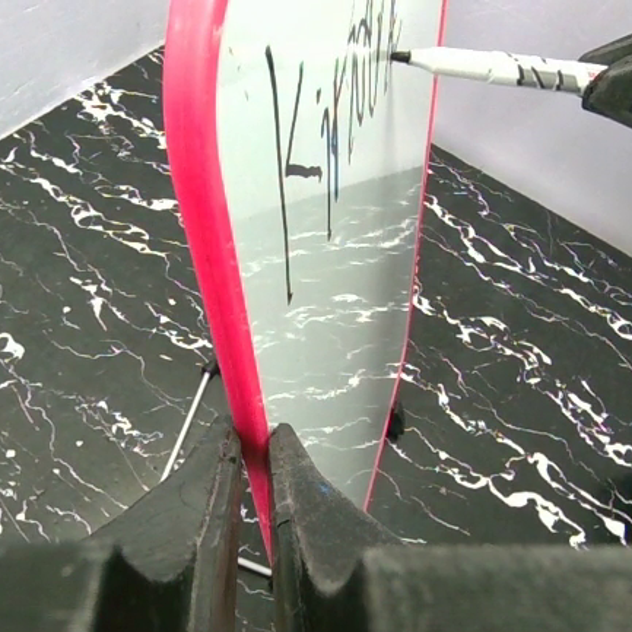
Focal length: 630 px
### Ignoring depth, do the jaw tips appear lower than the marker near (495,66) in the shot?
Yes

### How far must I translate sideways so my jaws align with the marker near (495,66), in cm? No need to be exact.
8 centimeters to the right

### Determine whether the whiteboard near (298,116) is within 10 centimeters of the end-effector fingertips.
Yes

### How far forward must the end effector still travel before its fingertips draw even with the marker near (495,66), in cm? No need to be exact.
Roughly 12 centimeters

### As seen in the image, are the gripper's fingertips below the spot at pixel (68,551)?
No

